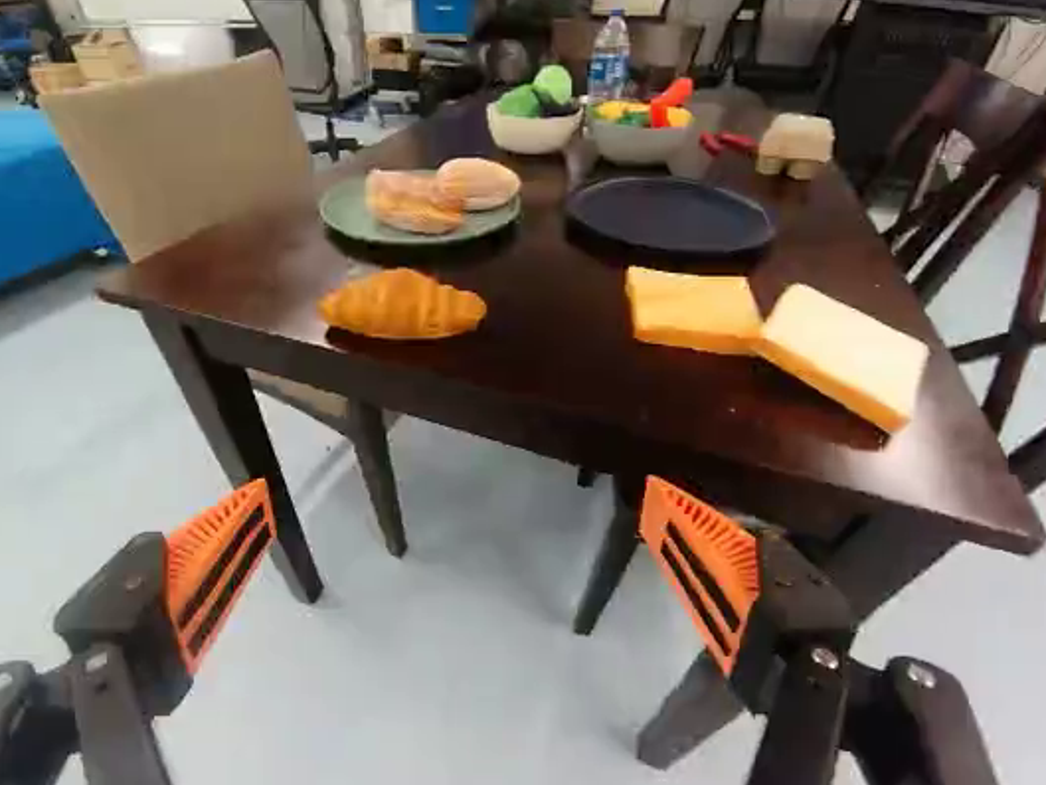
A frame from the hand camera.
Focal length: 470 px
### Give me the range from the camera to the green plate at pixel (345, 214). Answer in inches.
around 22.9 inches

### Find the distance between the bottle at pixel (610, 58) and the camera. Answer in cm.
around 81.8 centimeters

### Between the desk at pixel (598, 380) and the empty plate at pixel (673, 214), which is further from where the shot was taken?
the empty plate

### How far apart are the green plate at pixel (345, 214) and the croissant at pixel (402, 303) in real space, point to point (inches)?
around 10.4 inches

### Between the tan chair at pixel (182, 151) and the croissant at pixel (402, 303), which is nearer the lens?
the croissant

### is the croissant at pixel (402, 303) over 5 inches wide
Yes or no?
no

